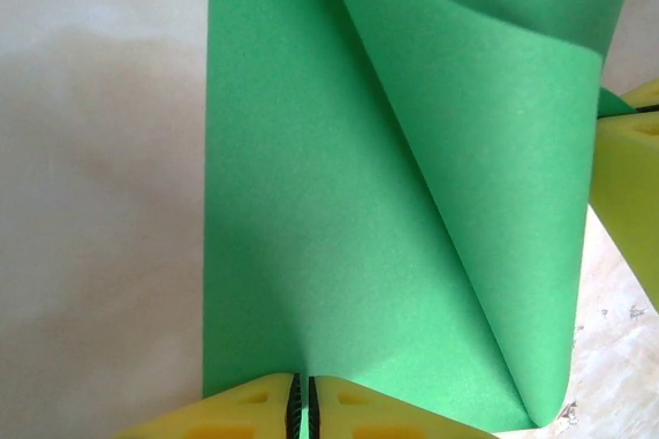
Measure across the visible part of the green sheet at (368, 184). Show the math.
Actual size ~ 6.7 cm
Edge pixels: (207, 180), (588, 191)
Apparent size = sqrt((588 - 207)**2 + (191 - 180)**2) = 381 px
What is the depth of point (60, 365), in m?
0.069
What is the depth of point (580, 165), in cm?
7.7
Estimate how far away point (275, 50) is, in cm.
6.8
